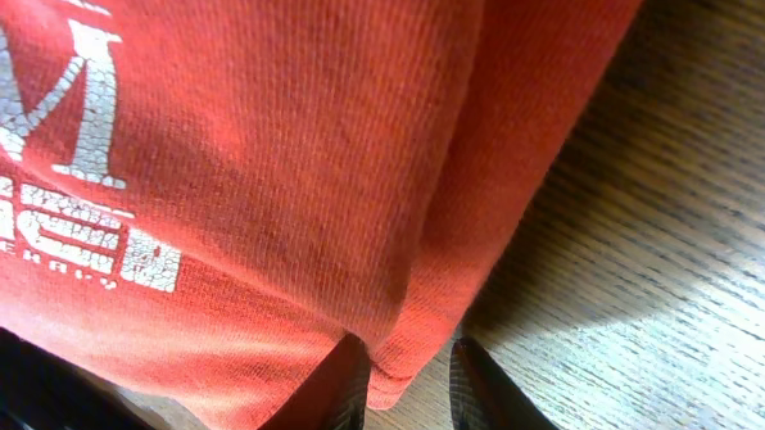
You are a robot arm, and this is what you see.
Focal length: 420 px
1. In end-effector terms, how much left/right and up/down until the tool tip points at the orange-red cloth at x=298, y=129? Answer in a sentence.
You'd go 1.8 centimetres left and 5.4 centimetres up.
